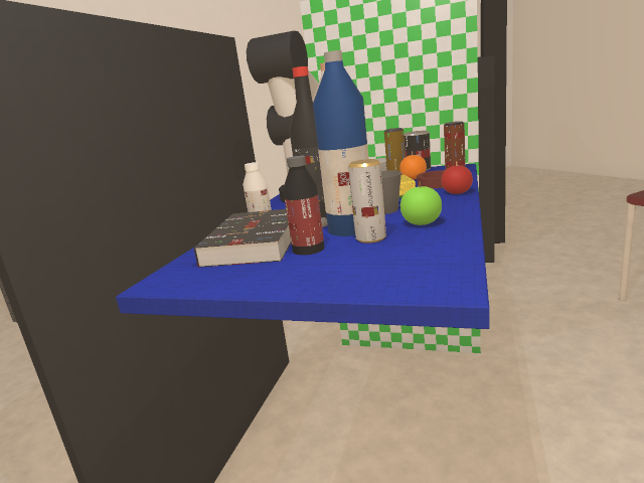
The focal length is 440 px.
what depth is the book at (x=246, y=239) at 73.1 centimetres
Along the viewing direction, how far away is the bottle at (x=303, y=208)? 70.4 centimetres
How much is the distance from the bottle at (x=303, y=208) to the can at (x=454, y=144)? 63.0 centimetres
